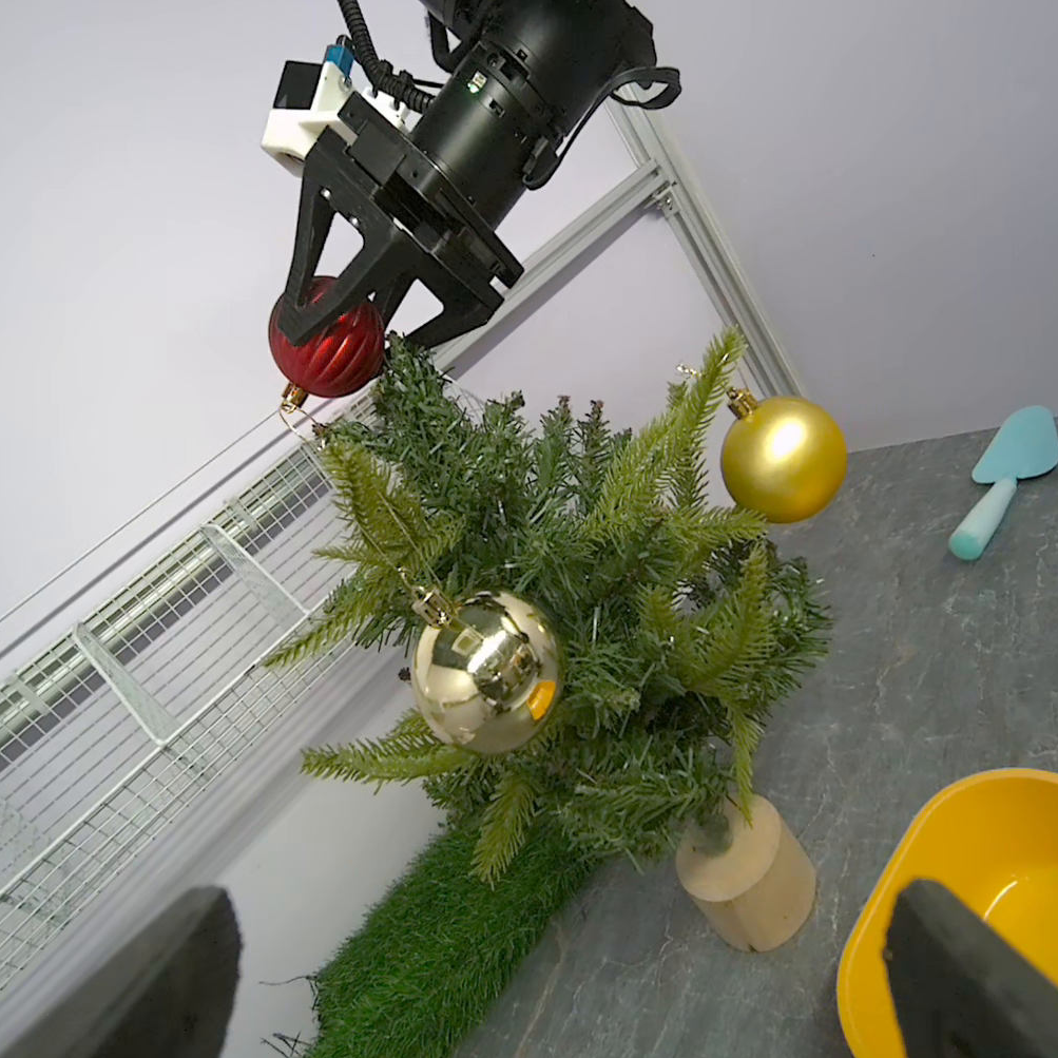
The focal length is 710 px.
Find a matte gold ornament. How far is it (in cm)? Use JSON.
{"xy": [485, 655], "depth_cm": 25.4}
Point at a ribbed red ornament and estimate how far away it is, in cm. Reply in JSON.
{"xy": [338, 361], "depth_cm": 35.0}
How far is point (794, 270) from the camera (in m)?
0.85
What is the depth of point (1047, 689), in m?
0.46
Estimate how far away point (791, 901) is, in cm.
43.4
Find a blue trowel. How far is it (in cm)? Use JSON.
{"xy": [1026, 454], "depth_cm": 64.3}
